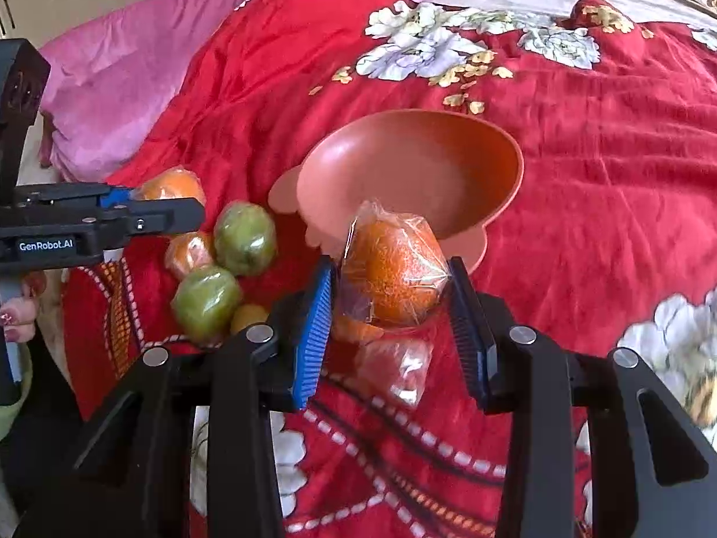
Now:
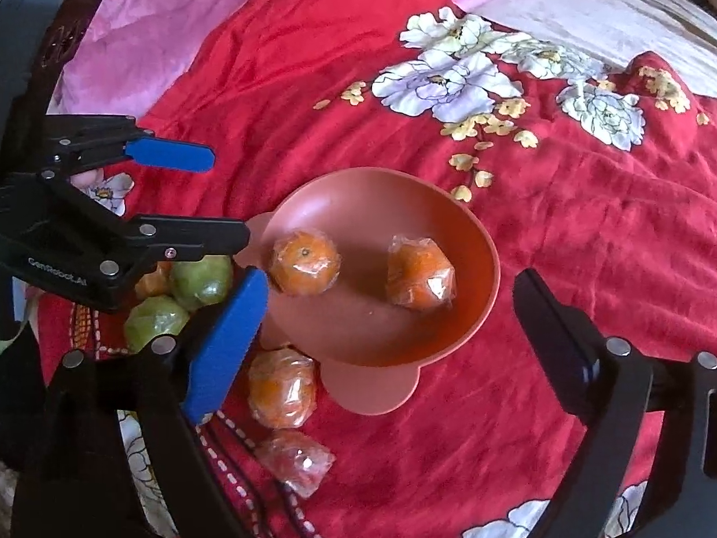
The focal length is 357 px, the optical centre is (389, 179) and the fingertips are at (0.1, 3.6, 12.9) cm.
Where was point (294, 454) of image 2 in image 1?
[393, 350]
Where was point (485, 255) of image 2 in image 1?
[504, 142]
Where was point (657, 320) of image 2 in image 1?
[661, 164]
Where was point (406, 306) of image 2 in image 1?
[450, 193]
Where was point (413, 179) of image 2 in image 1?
[423, 110]
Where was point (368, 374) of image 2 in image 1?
[441, 245]
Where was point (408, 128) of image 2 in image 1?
[400, 88]
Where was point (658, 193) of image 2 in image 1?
[625, 84]
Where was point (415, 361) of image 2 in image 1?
[477, 223]
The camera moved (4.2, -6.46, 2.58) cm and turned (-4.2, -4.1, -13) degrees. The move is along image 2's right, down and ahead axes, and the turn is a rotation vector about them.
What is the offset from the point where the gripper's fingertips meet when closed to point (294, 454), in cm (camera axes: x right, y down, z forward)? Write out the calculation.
Match in image 1: (393, 350)
Lens distortion: too large to triangulate
Depth: about 12.6 cm
Right of the camera: about -4.5 cm
Down from the camera: about 13.0 cm
From the fingertips = (right, down, depth) - fingertips = (-4.5, 13.0, 12.6) - (0.1, 3.6, 12.9) = (-4.6, 9.4, -0.3) cm
Between the fingers? no
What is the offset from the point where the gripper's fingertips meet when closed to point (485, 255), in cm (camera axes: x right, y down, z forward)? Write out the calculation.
Match in image 1: (504, 142)
Lens distortion: small
Without the rotation = (504, 142) rotated by (4.2, 4.1, 13) degrees = (542, 145)
Disparity in y = 145 - 255 = -110 px
Pixels from centre = 145 - 179 = -34 px
Depth = (focal length * move down - pixels from centre * move ahead) / disparity = (357 * (-6.46) - (-34) * 2.58) / (-110) = (-2306.22 - (-87.72)) / (-110) = -2218.5 / (-110) = 20.2 cm
Right of the camera: about 5.7 cm
Down from the camera: about 4.5 cm
From the fingertips = (right, down, depth) - fingertips = (5.7, 4.5, 20.2) - (0.1, 3.6, 12.9) = (5.6, 0.9, 7.3) cm
Between the fingers? no
